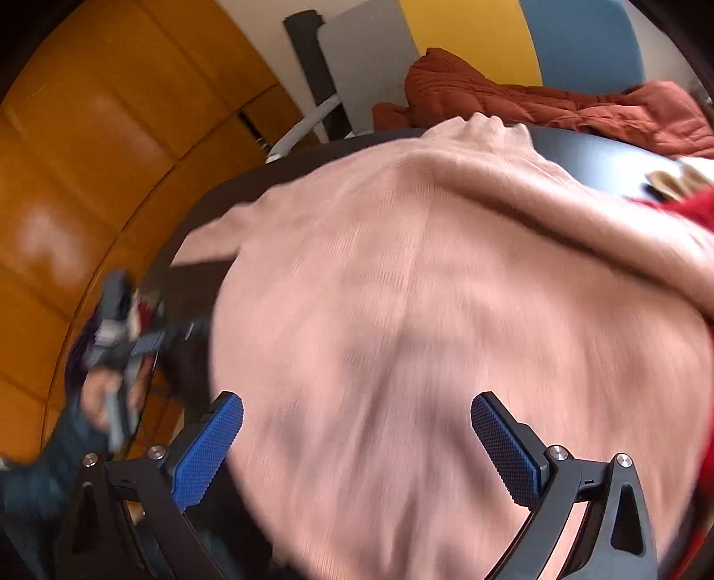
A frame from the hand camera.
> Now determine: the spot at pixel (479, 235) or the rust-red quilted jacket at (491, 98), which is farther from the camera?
The rust-red quilted jacket at (491, 98) is farther.
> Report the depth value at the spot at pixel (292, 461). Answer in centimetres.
The spot at pixel (292, 461) sits about 17.8cm away.
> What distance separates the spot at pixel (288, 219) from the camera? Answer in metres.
Roughly 0.372m from the viewpoint.
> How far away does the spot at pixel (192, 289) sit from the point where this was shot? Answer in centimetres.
It's about 45.3cm away.
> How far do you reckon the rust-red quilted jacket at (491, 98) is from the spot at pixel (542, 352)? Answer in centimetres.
About 58.7cm apart.
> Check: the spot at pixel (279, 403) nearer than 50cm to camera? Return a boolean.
true
